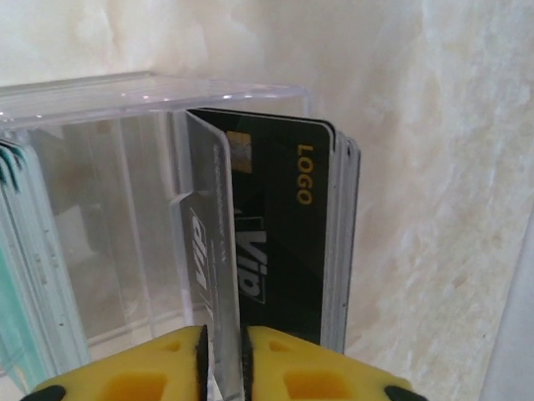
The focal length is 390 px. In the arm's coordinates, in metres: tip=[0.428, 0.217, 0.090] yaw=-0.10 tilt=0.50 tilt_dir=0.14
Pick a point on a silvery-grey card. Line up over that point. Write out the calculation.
Silvery-grey card: pixel (216, 244)
Where the gripper would land: (134, 230)
Error right in the image ~ 0.009 m
Error up in the image ~ 0.015 m, ignoring height (the point only appears below the landing spot because of the viewpoint)
Image right, in the arm's axes = (cos(yaw), sin(yaw)) = (cos(-0.10), sin(-0.10)) = (0.995, -0.100)
Image up, in the arm's axes = (-sin(yaw), cos(yaw)) = (0.100, 0.995)
Move = error right * image right + error up * image up = 0.009 * (0.995, -0.100) + 0.015 * (0.100, 0.995) = (0.010, 0.014) m
Target = tip + move = (0.428, 0.217) + (0.010, 0.014) = (0.438, 0.231) m
Distance to move = sqrt(0.010**2 + 0.014**2) = 0.017 m
Lined up before the move (within 0.02 m)? 0.017 < 0.02, so yes
